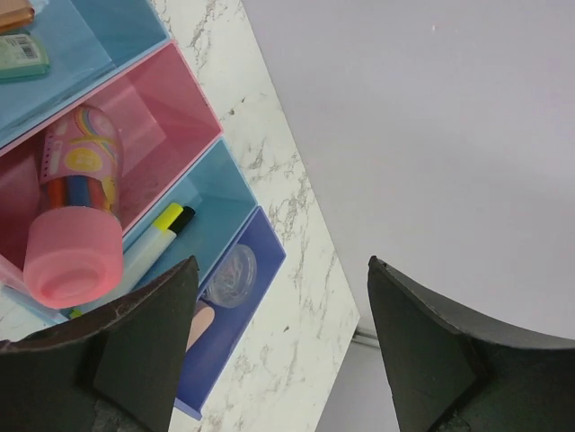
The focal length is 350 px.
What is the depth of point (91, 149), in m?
0.221
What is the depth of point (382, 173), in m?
0.461
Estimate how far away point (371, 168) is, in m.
0.463
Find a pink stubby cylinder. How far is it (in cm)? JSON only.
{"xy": [76, 220], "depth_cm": 18.4}
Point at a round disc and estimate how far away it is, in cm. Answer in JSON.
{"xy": [232, 276], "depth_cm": 34.0}
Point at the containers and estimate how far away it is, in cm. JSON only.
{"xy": [193, 118], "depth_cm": 27.9}
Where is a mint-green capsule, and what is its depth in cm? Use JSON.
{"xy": [22, 56], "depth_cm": 21.0}
